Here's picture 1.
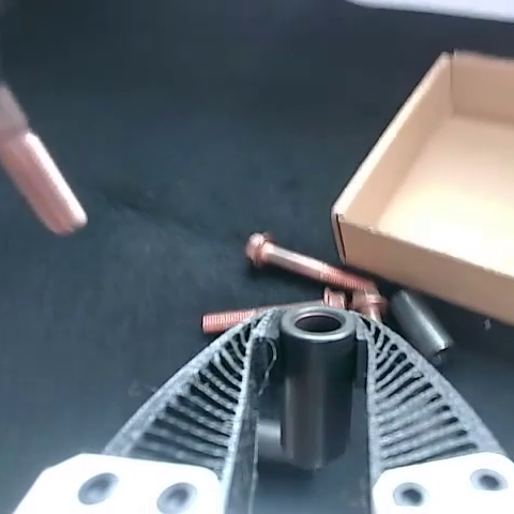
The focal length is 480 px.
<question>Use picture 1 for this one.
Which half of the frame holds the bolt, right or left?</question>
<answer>right</answer>
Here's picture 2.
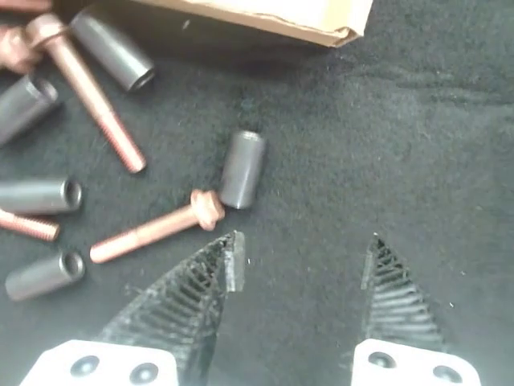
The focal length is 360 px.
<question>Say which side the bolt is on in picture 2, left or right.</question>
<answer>left</answer>
